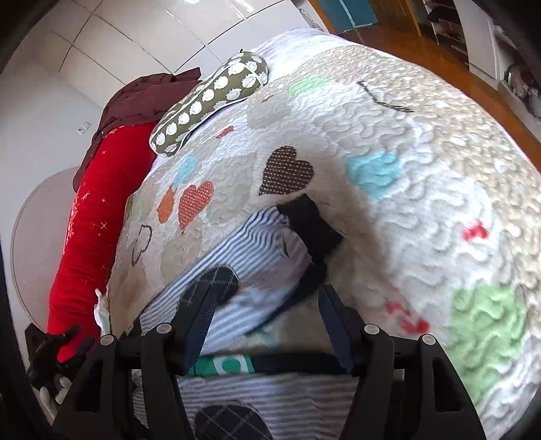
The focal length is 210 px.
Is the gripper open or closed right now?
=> It's open.
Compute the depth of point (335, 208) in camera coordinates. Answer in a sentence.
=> From where the picture was taken, point (335, 208) is about 19.0cm away.
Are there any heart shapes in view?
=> Yes, there are.
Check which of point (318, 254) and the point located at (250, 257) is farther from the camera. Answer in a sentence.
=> As for point (318, 254) and the point located at (250, 257), the farther away is the point located at (250, 257).
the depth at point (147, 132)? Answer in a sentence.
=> Along the camera's viewing axis, point (147, 132) is 65.2cm out.
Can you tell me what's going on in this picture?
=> A black robotic gripper is held over rumpled striped fabric with dark parts, lying on a colorful patterned sheet with cushions along its far edge.
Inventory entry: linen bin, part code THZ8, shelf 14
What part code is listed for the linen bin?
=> THZ8
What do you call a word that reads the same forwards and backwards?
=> It's called a palindrome.
